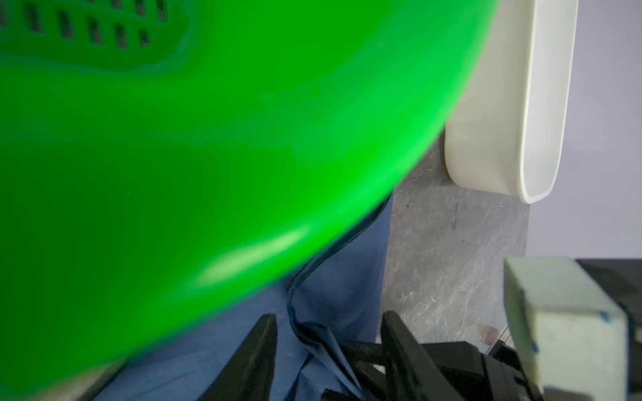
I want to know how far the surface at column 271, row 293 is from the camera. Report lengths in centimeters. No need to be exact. 13
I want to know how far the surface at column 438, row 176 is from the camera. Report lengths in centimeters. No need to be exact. 23
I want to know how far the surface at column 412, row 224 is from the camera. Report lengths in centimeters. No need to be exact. 21
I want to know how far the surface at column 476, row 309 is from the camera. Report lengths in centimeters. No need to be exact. 33
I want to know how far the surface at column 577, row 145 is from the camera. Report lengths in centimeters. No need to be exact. 44
